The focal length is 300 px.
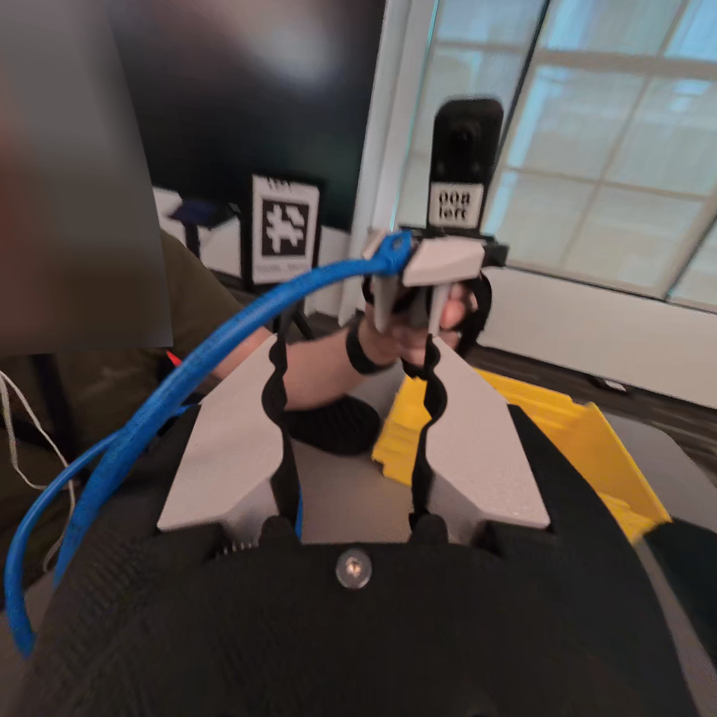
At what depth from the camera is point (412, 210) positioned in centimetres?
267.2

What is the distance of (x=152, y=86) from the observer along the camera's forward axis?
1.397 m

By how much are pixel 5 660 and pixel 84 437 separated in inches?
7.45

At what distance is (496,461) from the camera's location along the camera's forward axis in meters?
0.073

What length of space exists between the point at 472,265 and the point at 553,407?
438mm

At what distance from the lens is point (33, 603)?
240 mm

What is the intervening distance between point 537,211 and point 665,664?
9.829 ft

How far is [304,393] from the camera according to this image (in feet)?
1.339

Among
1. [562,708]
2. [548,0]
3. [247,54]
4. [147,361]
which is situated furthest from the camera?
[548,0]

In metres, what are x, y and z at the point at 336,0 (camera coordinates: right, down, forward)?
(-0.080, -1.294, 1.087)

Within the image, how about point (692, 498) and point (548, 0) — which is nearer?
point (692, 498)

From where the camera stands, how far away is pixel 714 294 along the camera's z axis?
7.386 feet

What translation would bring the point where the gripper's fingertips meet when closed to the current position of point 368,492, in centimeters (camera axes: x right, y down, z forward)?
(1.5, 18.2, 22.9)

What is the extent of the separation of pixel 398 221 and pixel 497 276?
3.295ft

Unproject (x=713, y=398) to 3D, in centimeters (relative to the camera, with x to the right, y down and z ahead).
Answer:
(287.5, 32.2, 243.7)

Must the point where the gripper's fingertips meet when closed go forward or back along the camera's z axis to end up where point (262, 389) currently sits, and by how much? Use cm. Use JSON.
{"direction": "back", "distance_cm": 5.7}

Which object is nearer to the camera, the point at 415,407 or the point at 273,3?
the point at 415,407

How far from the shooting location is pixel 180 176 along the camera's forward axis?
1.549 meters

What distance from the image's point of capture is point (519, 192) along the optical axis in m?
2.393

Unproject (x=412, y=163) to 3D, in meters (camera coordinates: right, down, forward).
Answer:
(0.459, -1.652, 2.542)

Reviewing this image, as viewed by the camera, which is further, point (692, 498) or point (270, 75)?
point (270, 75)

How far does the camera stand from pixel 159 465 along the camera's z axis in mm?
73

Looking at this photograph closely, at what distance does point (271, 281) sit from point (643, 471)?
93.4cm

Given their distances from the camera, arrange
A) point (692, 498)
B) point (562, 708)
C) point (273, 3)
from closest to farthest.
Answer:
point (562, 708), point (692, 498), point (273, 3)

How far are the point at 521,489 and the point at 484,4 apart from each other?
3249mm

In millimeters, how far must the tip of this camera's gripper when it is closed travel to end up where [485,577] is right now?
117

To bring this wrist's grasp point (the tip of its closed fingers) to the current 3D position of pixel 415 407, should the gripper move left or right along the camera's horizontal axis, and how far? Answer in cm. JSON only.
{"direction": "right", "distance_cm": 10.6}
